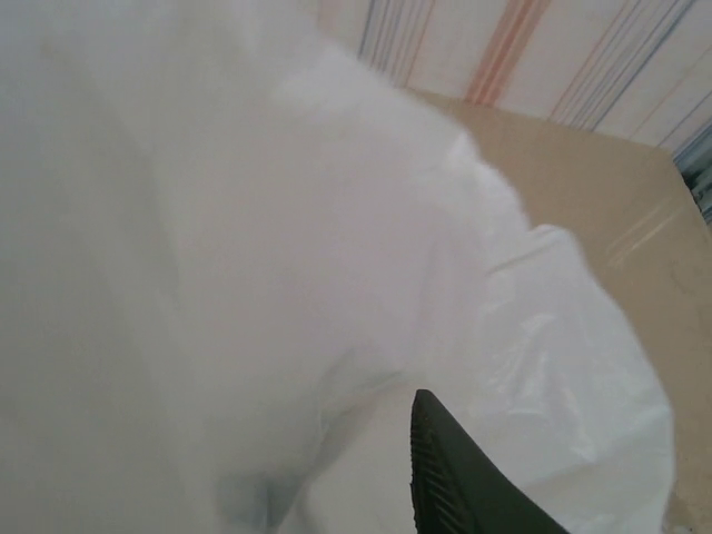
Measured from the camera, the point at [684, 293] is 38.6 cm away.
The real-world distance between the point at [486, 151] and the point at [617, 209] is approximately 14.3 cm.
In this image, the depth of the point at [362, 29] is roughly 43.5 cm.
